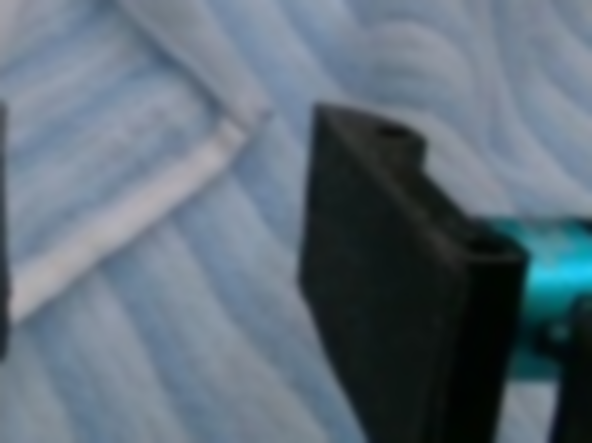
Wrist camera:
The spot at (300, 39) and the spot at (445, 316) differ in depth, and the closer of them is the spot at (445, 316).
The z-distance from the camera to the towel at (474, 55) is 239 mm.
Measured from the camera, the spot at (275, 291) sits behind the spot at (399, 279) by 100 mm.
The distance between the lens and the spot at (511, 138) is 233 mm.
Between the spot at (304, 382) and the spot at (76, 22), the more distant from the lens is the spot at (76, 22).
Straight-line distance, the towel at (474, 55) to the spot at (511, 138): 23 mm.
